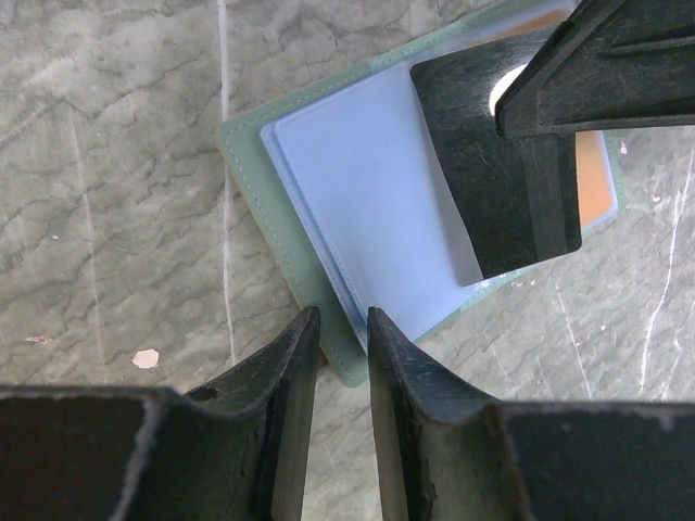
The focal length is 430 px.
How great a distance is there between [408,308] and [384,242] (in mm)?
28

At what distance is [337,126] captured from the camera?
0.471 ft

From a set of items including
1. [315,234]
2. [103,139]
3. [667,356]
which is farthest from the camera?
[667,356]

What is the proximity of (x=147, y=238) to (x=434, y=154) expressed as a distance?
103 mm

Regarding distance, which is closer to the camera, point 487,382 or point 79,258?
point 79,258

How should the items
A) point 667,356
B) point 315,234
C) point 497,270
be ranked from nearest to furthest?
1. point 315,234
2. point 497,270
3. point 667,356

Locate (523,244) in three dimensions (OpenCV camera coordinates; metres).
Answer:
(0.071, -0.007, 0.168)

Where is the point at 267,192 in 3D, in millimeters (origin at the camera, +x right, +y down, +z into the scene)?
(-26, -23, 141)

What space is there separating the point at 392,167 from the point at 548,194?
63 millimetres

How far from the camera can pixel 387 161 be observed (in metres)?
0.151

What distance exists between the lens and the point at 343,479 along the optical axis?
17.1cm

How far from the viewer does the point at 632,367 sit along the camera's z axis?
0.743ft

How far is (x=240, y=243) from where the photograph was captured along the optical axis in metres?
0.141

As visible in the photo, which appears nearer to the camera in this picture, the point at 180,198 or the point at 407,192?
the point at 180,198

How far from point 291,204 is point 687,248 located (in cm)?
22.1

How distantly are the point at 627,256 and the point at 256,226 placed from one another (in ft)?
0.607

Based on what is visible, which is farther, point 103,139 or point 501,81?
point 501,81

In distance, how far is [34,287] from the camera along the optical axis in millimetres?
122

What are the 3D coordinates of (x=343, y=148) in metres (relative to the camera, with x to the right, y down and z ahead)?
(-0.001, -0.039, 0.145)

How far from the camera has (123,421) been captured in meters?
0.033

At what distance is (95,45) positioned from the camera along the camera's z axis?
118mm

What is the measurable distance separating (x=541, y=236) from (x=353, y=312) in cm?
8.1

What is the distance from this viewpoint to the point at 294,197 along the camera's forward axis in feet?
0.466
